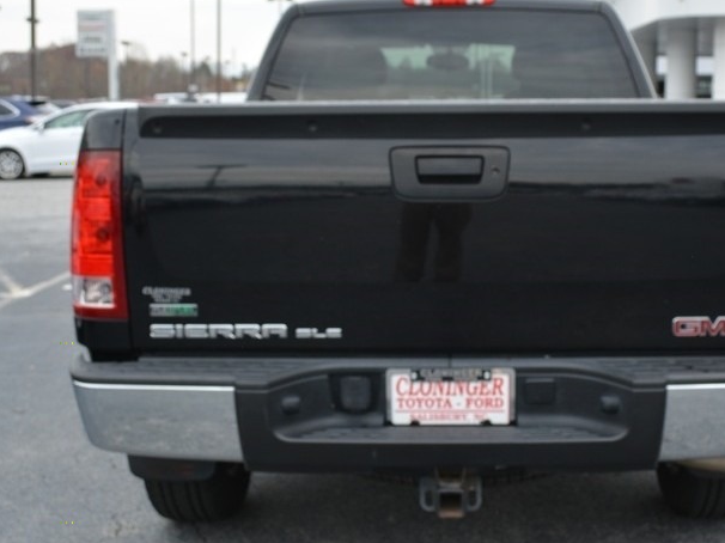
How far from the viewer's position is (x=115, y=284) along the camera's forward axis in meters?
2.98

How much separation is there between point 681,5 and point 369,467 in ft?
108

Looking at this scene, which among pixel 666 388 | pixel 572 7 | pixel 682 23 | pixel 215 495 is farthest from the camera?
pixel 682 23

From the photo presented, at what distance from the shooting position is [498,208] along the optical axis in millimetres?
2839

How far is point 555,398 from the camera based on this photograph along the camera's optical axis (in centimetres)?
285

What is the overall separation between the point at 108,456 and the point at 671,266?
292 centimetres

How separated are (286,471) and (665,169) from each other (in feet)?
4.37

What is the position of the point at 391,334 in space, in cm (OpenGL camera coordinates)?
(8, -18, -294)

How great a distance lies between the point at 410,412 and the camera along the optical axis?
2.88 metres

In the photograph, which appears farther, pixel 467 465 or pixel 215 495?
pixel 215 495

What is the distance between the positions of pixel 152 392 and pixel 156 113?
0.77 metres

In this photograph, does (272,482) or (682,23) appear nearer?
(272,482)

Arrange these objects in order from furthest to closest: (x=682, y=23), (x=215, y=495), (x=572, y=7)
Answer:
1. (x=682, y=23)
2. (x=572, y=7)
3. (x=215, y=495)

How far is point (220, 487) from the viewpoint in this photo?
151 inches

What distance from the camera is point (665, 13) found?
33.5 metres

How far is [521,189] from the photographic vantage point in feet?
9.27

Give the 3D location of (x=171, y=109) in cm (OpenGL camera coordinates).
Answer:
(-54, 46, -295)

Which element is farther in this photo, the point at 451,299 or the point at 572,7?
the point at 572,7

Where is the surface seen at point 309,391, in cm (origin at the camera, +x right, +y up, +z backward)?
(-14, -33, -289)

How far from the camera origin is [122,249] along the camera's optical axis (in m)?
2.96

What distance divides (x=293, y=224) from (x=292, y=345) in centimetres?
34

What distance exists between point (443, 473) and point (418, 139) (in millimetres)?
944

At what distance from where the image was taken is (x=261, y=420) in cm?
287
